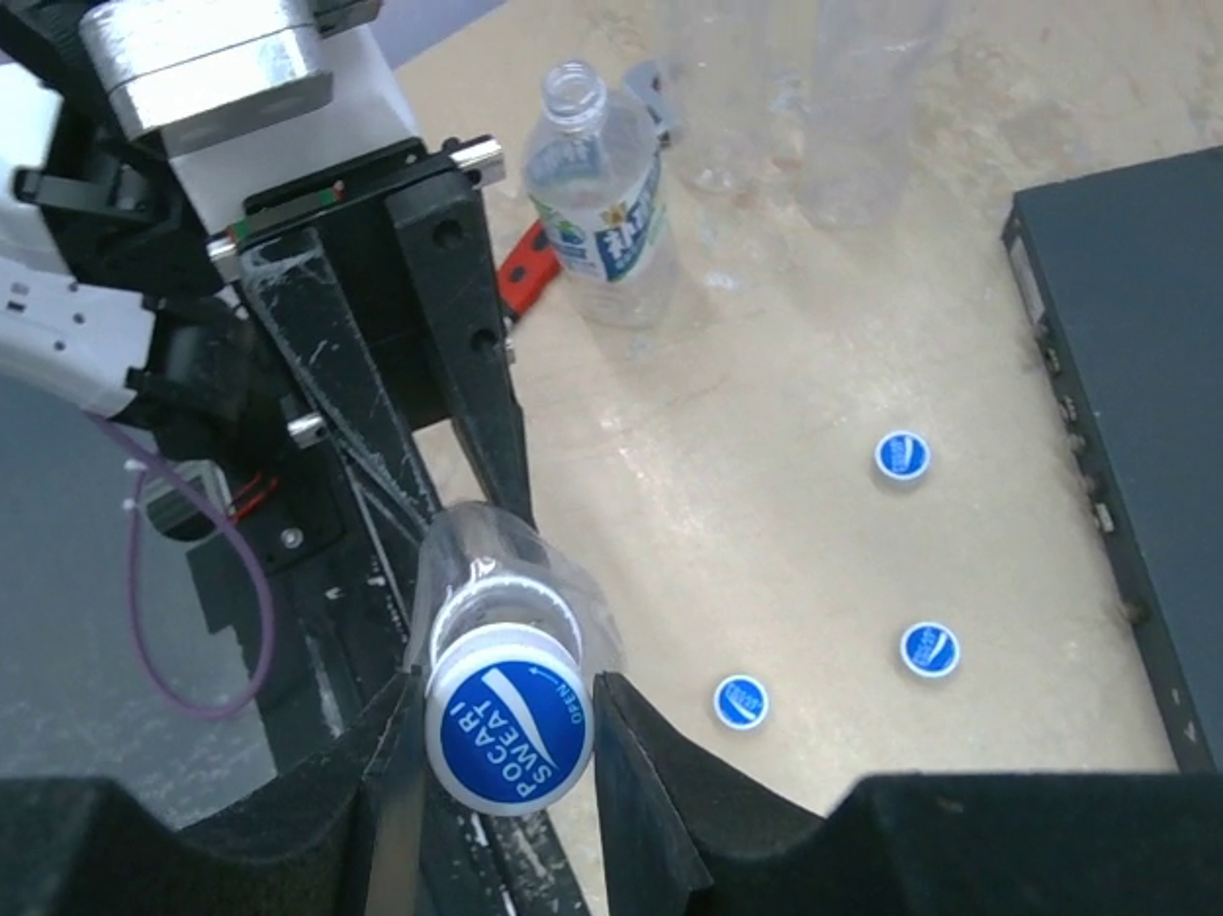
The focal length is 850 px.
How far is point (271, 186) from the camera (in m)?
0.217
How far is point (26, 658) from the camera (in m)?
0.616
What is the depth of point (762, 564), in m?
0.501
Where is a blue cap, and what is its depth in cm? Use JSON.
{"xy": [905, 451], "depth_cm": 48.3}
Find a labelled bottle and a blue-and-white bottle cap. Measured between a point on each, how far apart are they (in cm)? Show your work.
Labelled bottle: pixel (593, 145), depth ~ 42.4 cm
Blue-and-white bottle cap: pixel (928, 637), depth ~ 45.1 cm
Difference in the image plane ~ 30.9 cm
Depth difference = 45.1 - 42.4 = 2.7 cm
Total distance = sqrt(difference in the image plane**2 + depth difference**2) = sqrt(30.9**2 + 2.7**2) = 31.0 cm
